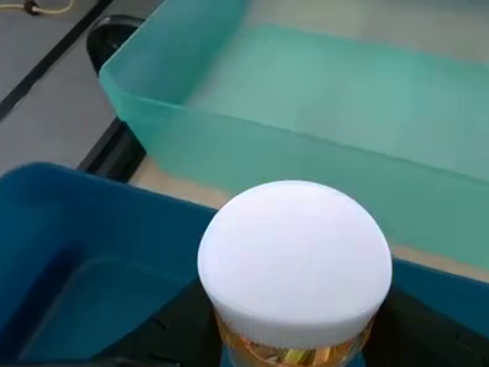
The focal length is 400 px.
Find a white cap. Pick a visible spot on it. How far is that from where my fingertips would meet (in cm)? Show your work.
Where the fingertips would meet: pixel (298, 294), depth: about 11.0 cm
White cap: pixel (295, 252), depth: about 8.8 cm
Ahead = object depth - fingertip depth = 8.8 - 11.0 = -2.2 cm
Right of the fingertips: about -0.3 cm
Down from the fingertips: about -1.3 cm
Total distance = sqrt(ahead^2 + right^2 + down^2) = sqrt((-2.2)^2 + (-0.3)^2 + (-1.3)^2) = 2.6 cm
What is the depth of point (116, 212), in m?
0.17
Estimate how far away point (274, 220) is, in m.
0.09
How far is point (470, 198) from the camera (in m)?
0.16
